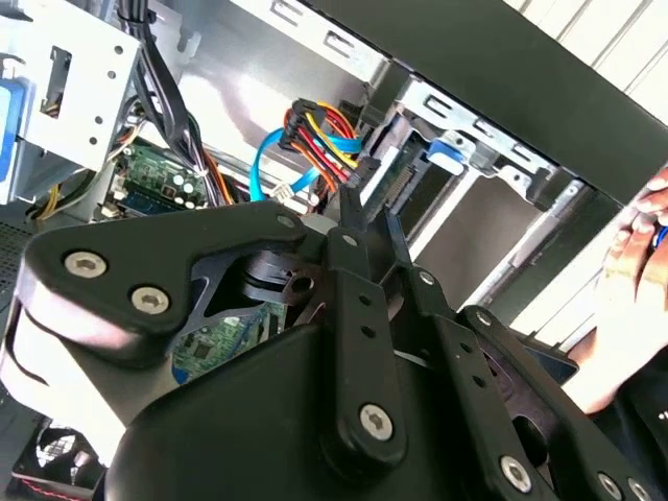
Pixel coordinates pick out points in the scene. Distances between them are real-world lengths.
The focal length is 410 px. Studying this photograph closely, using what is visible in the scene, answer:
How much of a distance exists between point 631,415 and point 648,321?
18.8 centimetres

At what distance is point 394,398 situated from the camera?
0.070 metres

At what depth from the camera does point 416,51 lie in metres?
0.155

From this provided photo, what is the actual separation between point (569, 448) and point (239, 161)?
31.5cm

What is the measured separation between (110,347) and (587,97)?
0.618 feet

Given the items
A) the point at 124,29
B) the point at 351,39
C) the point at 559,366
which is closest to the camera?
the point at 351,39

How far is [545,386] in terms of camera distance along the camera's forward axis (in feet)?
0.329

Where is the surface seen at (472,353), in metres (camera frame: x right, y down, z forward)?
(0.031, 0.024, 0.093)

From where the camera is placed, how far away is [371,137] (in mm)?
248

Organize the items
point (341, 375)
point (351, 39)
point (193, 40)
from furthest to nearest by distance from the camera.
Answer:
1. point (193, 40)
2. point (351, 39)
3. point (341, 375)

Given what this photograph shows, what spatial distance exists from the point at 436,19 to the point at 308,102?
0.205 ft

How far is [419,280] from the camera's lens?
123 mm

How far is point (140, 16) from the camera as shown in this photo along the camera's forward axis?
0.175 metres

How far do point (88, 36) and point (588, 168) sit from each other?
213mm

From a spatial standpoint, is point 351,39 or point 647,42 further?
point 647,42

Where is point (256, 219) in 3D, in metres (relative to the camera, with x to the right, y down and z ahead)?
(-0.019, -0.007, 0.105)

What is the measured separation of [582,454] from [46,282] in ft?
0.337

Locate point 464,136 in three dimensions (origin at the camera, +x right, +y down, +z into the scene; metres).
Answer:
(0.060, -0.051, 0.186)

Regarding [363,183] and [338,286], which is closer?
[338,286]

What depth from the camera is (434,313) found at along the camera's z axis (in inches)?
4.30

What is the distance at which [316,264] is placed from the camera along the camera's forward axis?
114 millimetres

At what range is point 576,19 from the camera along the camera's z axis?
310 mm

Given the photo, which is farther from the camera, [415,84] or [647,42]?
[647,42]
